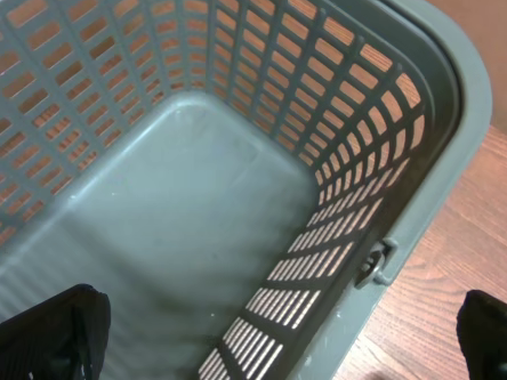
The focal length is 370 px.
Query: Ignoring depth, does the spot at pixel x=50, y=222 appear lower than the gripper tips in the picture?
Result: nope
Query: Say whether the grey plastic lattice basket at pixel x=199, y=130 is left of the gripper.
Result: yep
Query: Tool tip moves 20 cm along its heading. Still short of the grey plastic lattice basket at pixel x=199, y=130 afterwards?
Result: yep
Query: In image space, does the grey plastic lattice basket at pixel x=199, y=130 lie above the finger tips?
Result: yep
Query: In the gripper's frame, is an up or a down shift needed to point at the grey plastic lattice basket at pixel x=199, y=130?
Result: down
